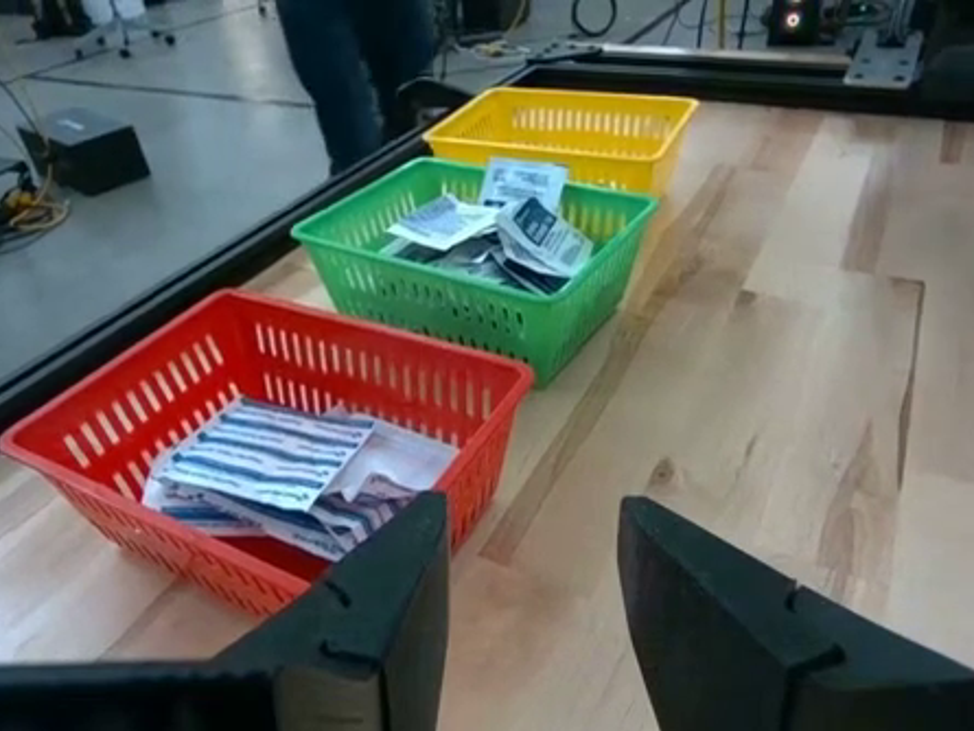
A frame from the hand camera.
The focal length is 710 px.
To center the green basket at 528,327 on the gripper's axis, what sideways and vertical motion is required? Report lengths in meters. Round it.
0.01m right, then 0.02m down

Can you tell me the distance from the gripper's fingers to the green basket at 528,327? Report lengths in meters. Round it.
0.21m

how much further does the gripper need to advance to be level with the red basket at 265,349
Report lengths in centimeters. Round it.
20cm

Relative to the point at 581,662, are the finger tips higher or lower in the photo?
higher

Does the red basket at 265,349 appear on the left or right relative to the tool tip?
left

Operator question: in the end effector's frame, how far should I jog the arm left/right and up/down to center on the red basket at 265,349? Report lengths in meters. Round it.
0.10m left, then 0.03m down

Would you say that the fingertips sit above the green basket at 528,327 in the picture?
no

